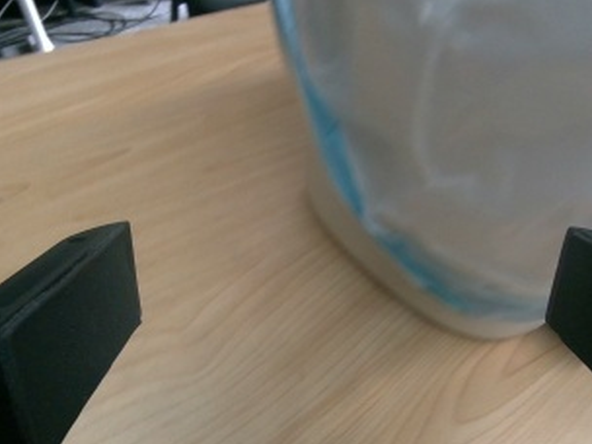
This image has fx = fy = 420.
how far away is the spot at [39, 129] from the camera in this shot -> about 33.6 cm
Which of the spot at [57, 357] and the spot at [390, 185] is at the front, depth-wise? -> the spot at [57, 357]
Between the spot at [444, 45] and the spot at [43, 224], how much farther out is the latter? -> about 15.4 cm
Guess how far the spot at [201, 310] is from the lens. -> about 23.0 cm
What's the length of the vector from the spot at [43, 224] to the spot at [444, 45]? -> about 25.6 cm
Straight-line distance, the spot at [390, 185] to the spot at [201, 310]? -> about 12.3 cm
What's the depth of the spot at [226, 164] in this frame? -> about 31.5 cm
